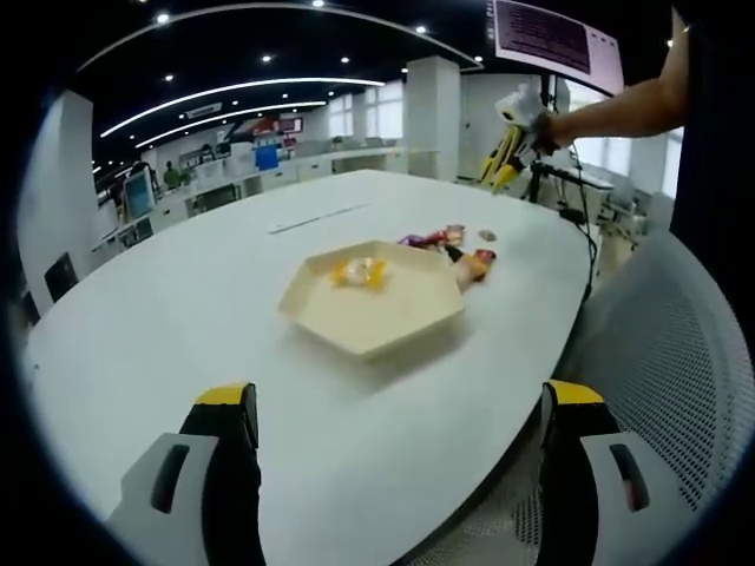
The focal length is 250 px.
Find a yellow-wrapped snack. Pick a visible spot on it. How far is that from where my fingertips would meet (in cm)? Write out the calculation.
Where the fingertips would meet: pixel (389, 377), depth ≈ 12.4 cm
Yellow-wrapped snack: pixel (362, 271), depth ≈ 32.4 cm
Ahead = object depth - fingertip depth = 32.4 - 12.4 = 20.0 cm
Right of the fingertips ≈ -3.8 cm
Down from the fingertips ≈ -6.2 cm
Straight-line distance = sqrt(ahead^2 + right^2 + down^2) = sqrt(20.0^2 + (-3.8)^2 + (-6.2)^2) = 21.3 cm
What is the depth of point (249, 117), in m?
4.578
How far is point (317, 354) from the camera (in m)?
0.238
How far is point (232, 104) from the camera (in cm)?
406.4
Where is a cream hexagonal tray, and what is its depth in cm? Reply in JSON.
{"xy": [366, 321], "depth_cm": 27.3}
